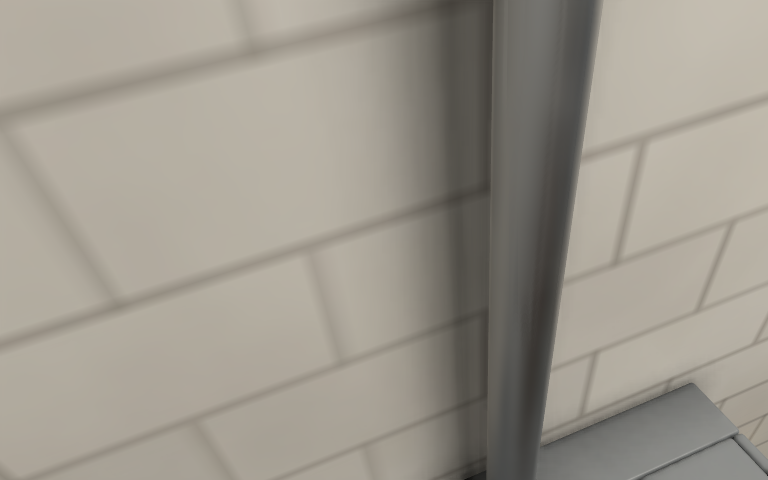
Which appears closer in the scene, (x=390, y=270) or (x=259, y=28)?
(x=259, y=28)

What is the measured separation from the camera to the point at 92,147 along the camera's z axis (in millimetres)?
172

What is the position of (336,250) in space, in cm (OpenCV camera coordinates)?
(-2.0, 0.5, 23.3)

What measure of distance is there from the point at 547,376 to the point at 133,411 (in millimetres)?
201

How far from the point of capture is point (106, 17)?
0.500 ft

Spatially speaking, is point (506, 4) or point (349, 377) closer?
point (506, 4)

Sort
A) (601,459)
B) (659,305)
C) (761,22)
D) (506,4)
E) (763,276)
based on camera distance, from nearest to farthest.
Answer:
1. (506,4)
2. (761,22)
3. (659,305)
4. (763,276)
5. (601,459)

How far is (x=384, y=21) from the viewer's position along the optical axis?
0.592ft

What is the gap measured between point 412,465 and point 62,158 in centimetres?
29.7

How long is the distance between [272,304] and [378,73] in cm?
11.0

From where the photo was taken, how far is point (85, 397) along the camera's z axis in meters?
0.234

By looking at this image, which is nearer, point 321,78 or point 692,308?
point 321,78

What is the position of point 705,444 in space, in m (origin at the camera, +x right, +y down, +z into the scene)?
(0.244, 0.155, 0.410)

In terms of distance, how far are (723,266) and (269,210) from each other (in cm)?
30.6

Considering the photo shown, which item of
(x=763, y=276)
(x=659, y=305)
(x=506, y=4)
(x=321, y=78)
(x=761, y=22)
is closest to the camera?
(x=506, y=4)

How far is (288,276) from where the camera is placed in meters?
0.233

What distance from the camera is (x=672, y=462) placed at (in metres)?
0.404

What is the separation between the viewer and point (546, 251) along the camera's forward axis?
0.210 meters

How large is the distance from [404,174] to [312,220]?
4.2cm

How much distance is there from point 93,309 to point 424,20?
0.164m

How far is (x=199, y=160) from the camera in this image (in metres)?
0.187

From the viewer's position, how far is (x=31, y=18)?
147mm

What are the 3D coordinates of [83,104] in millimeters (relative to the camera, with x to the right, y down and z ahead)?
(-91, -41, 164)
